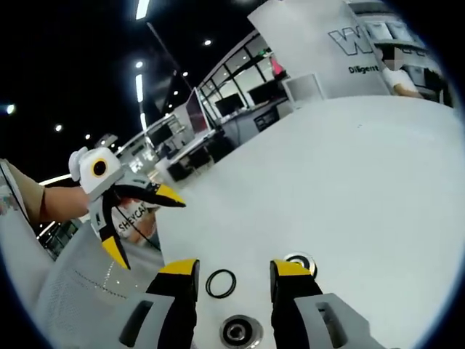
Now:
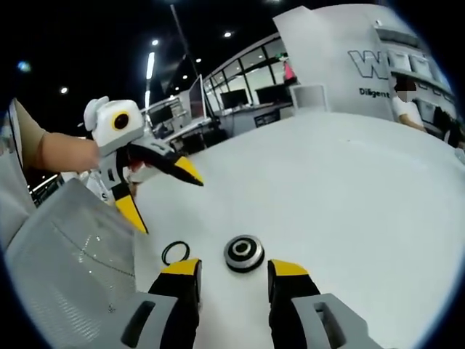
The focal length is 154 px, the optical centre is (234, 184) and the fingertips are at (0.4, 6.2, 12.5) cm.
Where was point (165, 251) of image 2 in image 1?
[209, 281]
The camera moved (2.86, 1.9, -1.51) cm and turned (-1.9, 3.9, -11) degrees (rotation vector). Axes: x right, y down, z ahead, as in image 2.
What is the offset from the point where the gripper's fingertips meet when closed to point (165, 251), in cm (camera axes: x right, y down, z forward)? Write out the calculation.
Same point in image 1: (209, 281)
Lens distortion: too large to triangulate
Depth ≈ 19.4 cm
Right of the camera ≈ -10.1 cm
Down from the camera ≈ 9.9 cm
Offset = (right, down, depth) - fingertips = (-10.1, 9.9, 19.4) - (0.4, 6.2, 12.5) = (-10.5, 3.7, 6.9) cm
Is that point where the fingertips would close? no
